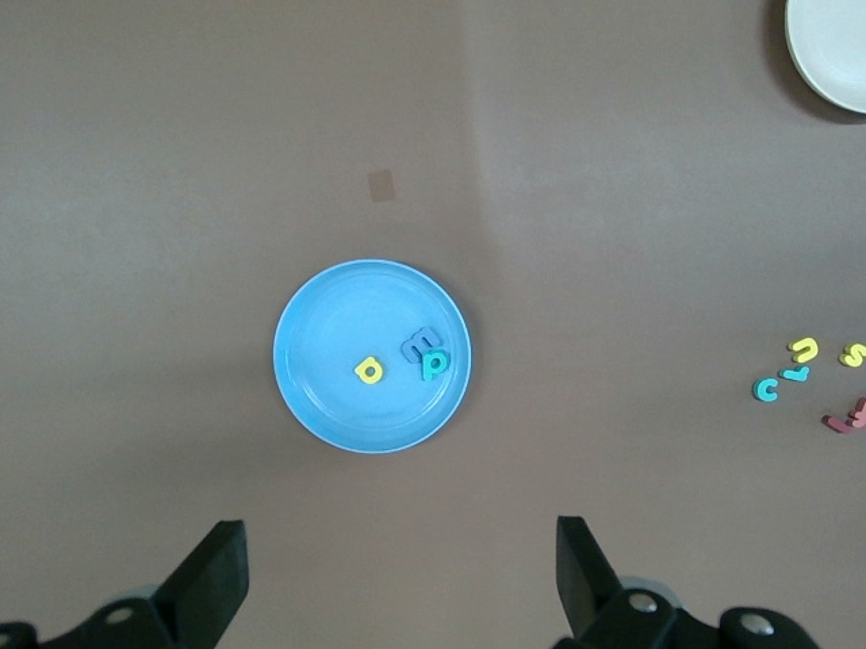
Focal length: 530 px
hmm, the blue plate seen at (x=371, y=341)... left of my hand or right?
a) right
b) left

b)

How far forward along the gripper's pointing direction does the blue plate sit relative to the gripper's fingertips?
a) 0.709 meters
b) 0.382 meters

b)

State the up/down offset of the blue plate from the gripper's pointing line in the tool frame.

Up by 0.017 meters.

